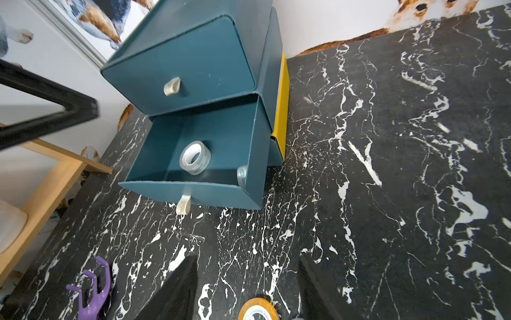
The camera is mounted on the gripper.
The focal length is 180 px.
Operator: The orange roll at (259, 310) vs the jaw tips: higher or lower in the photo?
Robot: Lower.
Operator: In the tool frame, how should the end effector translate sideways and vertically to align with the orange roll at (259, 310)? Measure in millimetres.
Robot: 13 millimeters right / 168 millimeters down.
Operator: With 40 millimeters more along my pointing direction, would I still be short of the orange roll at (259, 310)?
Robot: Yep.
